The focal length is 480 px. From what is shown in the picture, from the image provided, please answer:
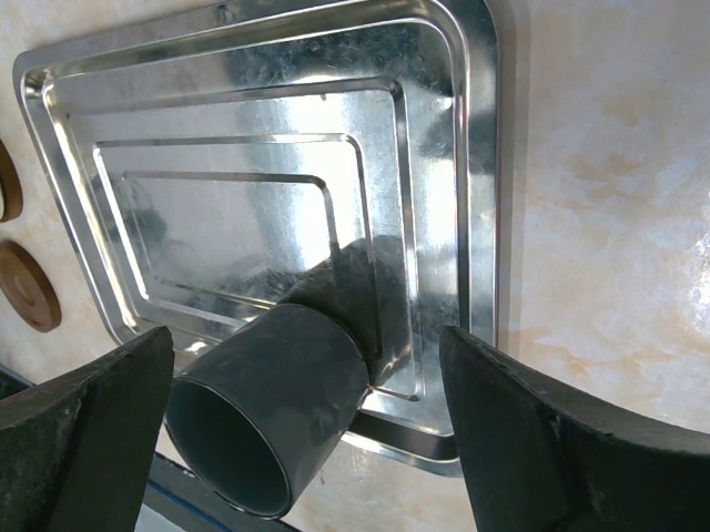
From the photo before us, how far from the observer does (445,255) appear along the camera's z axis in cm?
22.9

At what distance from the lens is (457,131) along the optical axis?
200 millimetres

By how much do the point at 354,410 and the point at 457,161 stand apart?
148mm

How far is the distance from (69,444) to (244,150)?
0.679 ft

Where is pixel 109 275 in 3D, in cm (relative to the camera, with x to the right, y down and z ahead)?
(-21.1, 0.8, 39.6)

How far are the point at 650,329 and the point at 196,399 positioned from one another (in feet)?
0.72

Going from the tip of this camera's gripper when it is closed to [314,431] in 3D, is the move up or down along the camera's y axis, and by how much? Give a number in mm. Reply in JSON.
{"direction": "down", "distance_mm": 61}

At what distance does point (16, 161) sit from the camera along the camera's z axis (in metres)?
0.40

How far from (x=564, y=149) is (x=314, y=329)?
15.3cm

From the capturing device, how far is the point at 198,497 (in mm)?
505

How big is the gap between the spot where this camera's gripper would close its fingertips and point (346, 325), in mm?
134

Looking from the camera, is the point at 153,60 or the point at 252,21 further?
the point at 153,60

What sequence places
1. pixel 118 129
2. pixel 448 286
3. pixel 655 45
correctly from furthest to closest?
1. pixel 118 129
2. pixel 448 286
3. pixel 655 45

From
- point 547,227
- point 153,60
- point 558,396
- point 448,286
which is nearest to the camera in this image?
point 558,396

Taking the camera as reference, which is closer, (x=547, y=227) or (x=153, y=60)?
(x=547, y=227)

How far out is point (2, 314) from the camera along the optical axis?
1.944 ft

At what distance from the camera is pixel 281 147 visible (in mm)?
250

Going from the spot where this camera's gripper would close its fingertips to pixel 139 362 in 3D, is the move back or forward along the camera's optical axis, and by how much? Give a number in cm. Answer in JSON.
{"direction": "back", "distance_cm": 3.4}

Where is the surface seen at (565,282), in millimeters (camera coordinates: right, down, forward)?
(88, 7, 208)

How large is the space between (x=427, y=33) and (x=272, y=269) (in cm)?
16.0

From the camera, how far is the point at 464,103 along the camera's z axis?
0.19 m

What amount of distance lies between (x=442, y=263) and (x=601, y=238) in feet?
0.22

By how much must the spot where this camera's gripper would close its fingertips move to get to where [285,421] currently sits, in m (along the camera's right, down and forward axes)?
(-0.018, 0.052, 0.077)

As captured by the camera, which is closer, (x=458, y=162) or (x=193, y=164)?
(x=458, y=162)

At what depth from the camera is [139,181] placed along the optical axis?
0.32 meters

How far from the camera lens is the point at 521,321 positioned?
0.23m

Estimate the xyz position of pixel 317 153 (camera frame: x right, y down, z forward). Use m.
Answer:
(-0.019, -0.056, 0.240)
